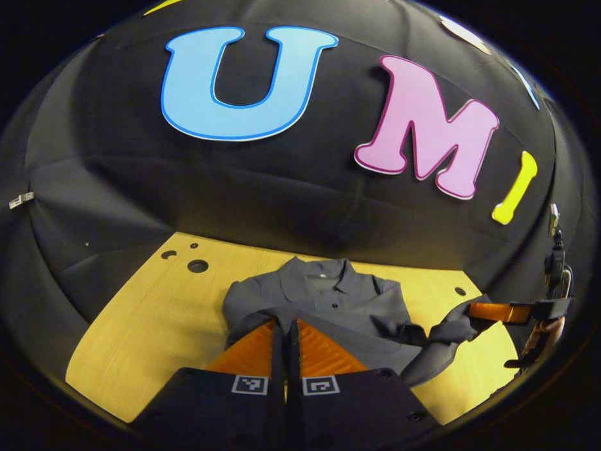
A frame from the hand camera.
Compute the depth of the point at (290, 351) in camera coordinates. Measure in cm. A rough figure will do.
The distance between the lens and the point at (290, 351) is 10 cm.
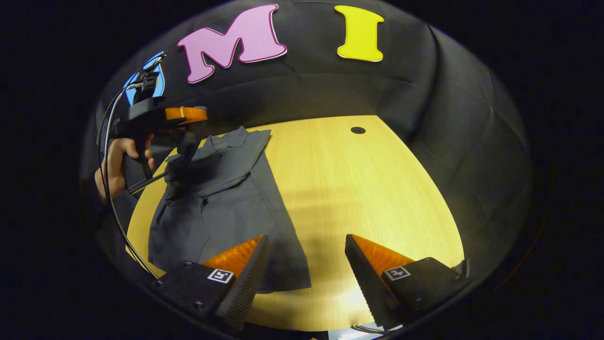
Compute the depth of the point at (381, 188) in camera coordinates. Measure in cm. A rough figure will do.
The distance between the lens and the point at (381, 188) is 31 cm.
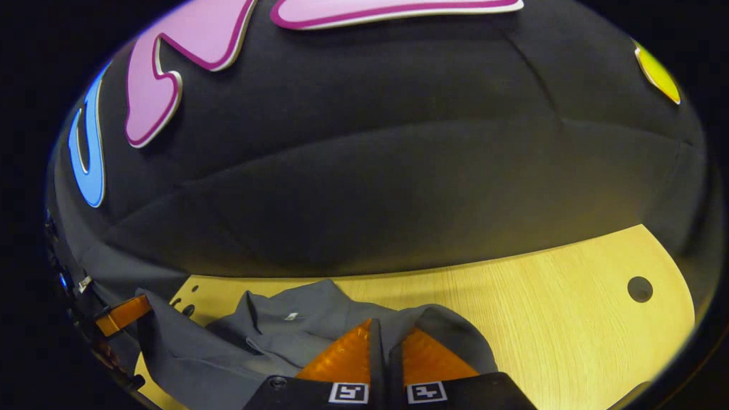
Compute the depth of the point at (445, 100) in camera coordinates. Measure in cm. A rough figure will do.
The distance between the lens and the point at (445, 100) is 12 cm.
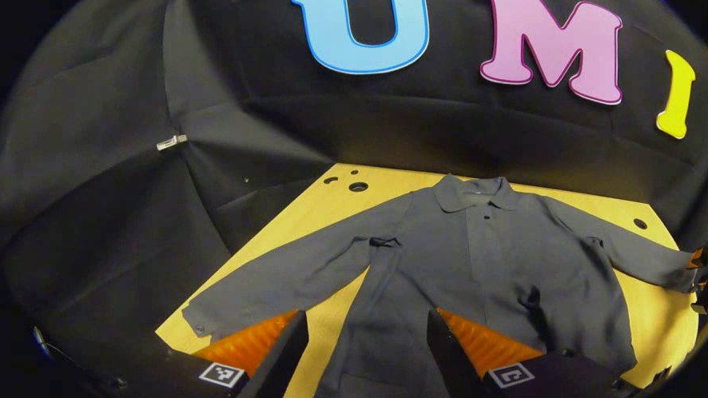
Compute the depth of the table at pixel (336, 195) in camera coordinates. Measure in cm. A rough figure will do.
The distance between the lens and the table at pixel (336, 195) is 68 cm.
